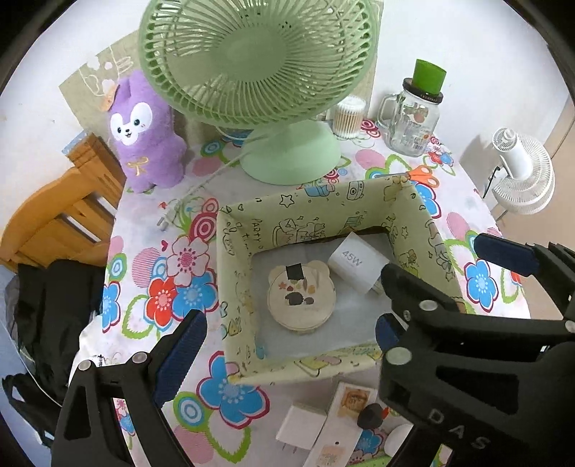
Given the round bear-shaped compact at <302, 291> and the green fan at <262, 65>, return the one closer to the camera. green fan
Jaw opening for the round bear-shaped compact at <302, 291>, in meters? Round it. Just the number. 0.07
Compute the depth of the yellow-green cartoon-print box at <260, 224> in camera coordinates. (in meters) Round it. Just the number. 0.22
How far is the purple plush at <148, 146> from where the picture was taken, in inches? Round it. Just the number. 11
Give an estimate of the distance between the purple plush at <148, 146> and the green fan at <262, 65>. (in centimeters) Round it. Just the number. 25
